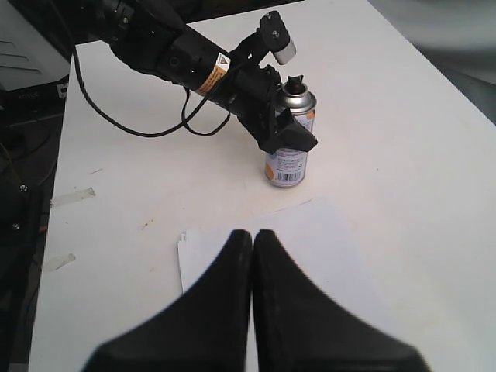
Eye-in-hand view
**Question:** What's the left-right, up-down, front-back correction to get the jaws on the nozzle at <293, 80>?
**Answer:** 5.7 centimeters right, 1.4 centimeters up, 36.3 centimeters forward

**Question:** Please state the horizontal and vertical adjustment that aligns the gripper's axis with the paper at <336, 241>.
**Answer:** 11.6 centimeters right, 18.1 centimeters down

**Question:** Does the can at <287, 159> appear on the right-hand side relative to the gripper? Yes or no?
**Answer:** yes

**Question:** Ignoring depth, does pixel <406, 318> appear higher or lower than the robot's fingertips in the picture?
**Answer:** lower

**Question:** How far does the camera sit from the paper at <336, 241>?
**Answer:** approximately 48.6 centimeters

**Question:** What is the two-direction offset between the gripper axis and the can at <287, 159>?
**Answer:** 5.5 centimeters right, 8.6 centimeters down

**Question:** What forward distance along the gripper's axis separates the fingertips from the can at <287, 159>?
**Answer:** approximately 36.7 centimeters

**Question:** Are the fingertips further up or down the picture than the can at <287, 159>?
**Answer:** down

